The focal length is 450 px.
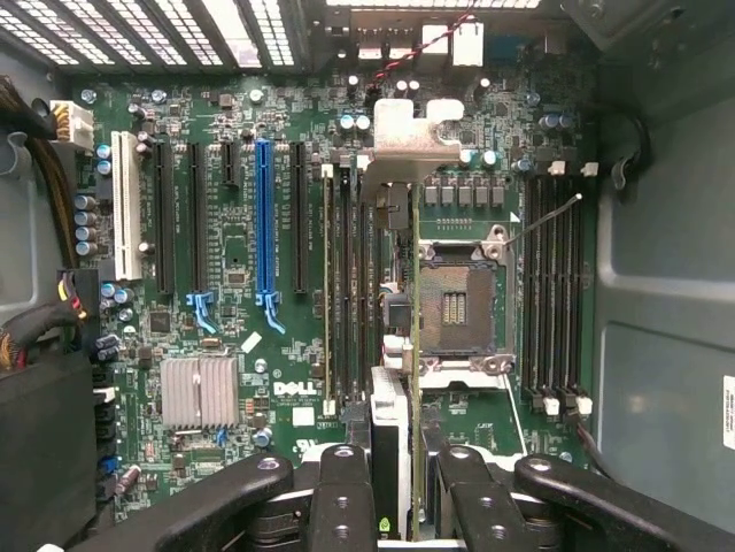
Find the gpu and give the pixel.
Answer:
[400,150]

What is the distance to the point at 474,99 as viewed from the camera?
278mm

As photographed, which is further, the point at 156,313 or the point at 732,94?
the point at 156,313

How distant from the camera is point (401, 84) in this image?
0.264m

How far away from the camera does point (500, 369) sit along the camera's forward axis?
28.3 centimetres

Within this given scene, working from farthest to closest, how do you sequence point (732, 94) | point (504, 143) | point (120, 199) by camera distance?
point (504, 143), point (120, 199), point (732, 94)

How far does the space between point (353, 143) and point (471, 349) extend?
0.147 m

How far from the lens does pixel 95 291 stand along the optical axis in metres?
0.270

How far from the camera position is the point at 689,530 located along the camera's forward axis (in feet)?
0.269

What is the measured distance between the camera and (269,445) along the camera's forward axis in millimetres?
285

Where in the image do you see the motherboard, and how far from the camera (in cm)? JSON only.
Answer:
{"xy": [230, 253], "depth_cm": 27.7}

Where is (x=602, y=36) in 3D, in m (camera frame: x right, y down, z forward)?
(0.119, -0.123, 0.225)

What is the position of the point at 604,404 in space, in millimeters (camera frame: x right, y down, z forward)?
(149, 77, 281)

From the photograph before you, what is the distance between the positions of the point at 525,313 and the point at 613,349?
0.055 m

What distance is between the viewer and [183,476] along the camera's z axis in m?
0.283

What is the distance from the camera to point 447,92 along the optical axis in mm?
277

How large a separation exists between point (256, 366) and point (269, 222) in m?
0.089

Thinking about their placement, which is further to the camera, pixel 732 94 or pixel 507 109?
pixel 507 109

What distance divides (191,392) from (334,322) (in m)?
0.096
